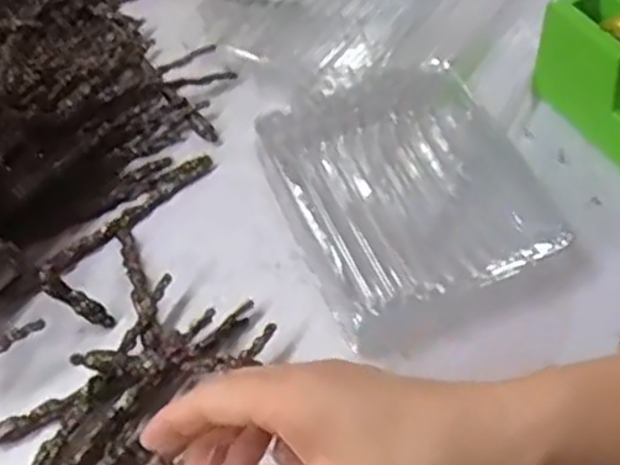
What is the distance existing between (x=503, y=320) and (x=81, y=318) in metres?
0.243

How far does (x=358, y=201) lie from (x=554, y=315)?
140mm

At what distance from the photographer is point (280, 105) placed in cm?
54.6

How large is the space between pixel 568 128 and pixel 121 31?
34.4 centimetres

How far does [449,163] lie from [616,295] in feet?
0.449

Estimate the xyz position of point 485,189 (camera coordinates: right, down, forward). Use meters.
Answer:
(0.111, -0.027, 0.496)

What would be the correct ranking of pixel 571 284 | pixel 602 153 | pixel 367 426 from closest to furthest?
pixel 367 426, pixel 571 284, pixel 602 153

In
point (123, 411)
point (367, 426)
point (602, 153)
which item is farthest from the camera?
point (602, 153)

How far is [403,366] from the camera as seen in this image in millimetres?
439

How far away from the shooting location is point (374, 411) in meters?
0.293

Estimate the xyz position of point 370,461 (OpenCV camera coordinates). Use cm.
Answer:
(2.2, 8.4, 28.7)

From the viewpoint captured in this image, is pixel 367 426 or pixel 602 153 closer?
pixel 367 426

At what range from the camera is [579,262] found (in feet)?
1.504

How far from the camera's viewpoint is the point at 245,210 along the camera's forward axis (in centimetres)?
52.1

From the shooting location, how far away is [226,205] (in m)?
0.524

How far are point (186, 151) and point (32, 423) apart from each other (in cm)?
21.0

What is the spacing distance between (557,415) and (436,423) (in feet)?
0.148

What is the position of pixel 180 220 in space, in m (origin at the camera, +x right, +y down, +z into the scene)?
(-0.082, -0.008, 0.515)

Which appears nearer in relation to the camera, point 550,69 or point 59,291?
point 59,291

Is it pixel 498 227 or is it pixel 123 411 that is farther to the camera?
pixel 498 227

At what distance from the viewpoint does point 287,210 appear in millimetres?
496

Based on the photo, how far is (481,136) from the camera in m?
0.516

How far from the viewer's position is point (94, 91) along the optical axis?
54.8cm
